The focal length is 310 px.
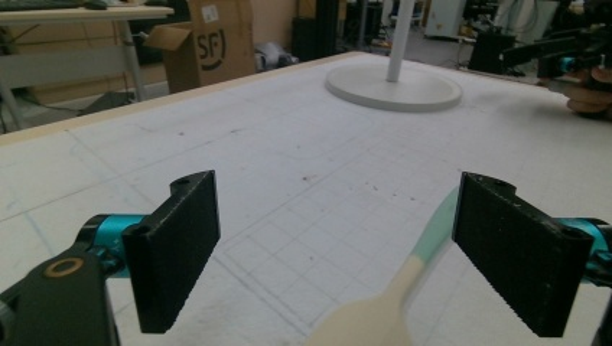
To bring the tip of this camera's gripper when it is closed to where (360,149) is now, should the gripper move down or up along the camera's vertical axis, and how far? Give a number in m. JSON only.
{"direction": "up", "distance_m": 0.032}

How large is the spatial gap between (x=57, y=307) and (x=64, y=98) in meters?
2.60

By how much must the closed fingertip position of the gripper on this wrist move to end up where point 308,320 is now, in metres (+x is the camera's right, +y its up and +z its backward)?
(-0.009, -0.068, -0.046)

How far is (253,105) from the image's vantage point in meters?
0.41

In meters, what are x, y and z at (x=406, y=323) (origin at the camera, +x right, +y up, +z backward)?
(0.051, -0.077, -0.159)

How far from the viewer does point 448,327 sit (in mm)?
159

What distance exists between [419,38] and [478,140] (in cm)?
440.8

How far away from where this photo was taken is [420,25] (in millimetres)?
4395

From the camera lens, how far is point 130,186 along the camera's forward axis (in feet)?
0.82

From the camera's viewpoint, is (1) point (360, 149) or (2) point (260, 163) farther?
(1) point (360, 149)

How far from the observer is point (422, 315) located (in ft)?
0.54

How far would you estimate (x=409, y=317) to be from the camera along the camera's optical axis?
0.534 ft

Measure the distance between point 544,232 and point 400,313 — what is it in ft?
0.38

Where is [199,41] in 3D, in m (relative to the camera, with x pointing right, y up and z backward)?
(-0.568, 0.707, -1.668)

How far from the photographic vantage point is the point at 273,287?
176 millimetres

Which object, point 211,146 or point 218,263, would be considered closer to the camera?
point 218,263

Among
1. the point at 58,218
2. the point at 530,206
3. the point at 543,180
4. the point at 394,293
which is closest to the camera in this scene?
the point at 530,206

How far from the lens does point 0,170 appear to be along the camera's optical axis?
262 mm

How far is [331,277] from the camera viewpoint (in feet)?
0.60

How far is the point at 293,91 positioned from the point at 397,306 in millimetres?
365

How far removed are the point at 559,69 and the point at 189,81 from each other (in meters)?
1.75

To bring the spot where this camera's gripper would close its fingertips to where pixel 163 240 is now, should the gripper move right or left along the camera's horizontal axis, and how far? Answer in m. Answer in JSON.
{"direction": "left", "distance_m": 0.042}

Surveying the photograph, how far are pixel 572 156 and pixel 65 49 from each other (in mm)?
2269

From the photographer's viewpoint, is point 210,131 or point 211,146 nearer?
point 211,146

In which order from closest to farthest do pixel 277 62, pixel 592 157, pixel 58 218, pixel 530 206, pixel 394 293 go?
pixel 530 206 → pixel 394 293 → pixel 58 218 → pixel 592 157 → pixel 277 62

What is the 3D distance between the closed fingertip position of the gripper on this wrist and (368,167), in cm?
18.2

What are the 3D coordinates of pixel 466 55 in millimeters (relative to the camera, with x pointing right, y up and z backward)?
(1749, 1282, -3387)
